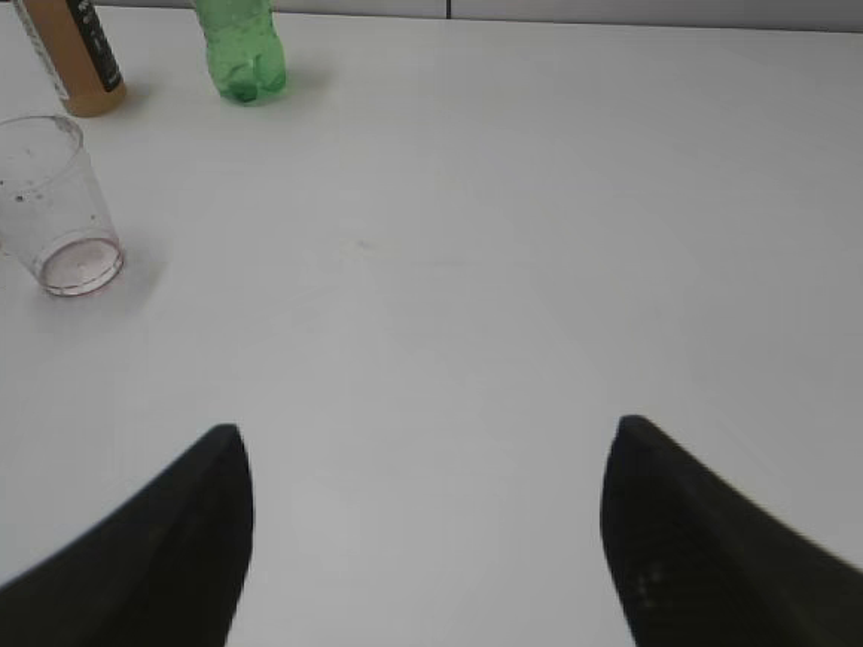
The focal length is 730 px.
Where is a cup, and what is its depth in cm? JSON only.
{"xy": [26, 171], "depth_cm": 43.3}
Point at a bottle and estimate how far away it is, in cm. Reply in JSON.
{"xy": [66, 33], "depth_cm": 54.0}
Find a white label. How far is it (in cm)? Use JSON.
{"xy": [29, 26], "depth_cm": 53.8}
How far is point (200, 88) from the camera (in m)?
0.599
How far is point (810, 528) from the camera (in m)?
0.349
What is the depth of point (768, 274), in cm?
45.0
